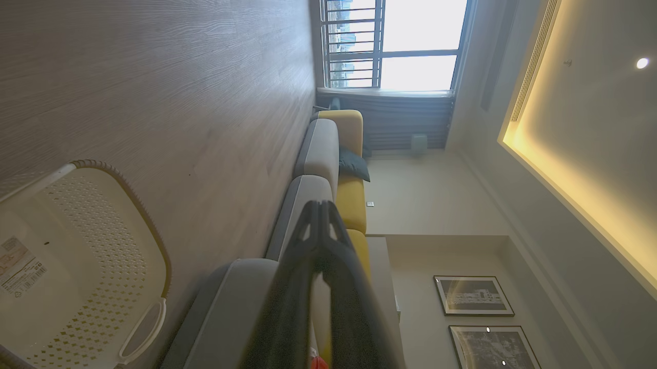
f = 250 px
Input: ok so the surface at 167,329 and the surface at 523,122, which one is further away from the camera in this shot
Output: The surface at 523,122
Input: So how far away from us is the surface at 549,287 in this picture? [m]
Output: Approximately 2.15m
Input: How far is the surface at 240,203 from where the picture was taken? [m]
Output: Approximately 1.15m
Input: Checking: how far is the surface at 294,95 from my camera right now? [m]
Output: Approximately 2.29m
Input: Tell me how far into the scene the surface at 200,27 sits, measured from the camera. [m]
Output: Approximately 0.84m
Input: The surface at 523,122 to the surface at 431,309, how far? [m]
Output: Approximately 2.70m
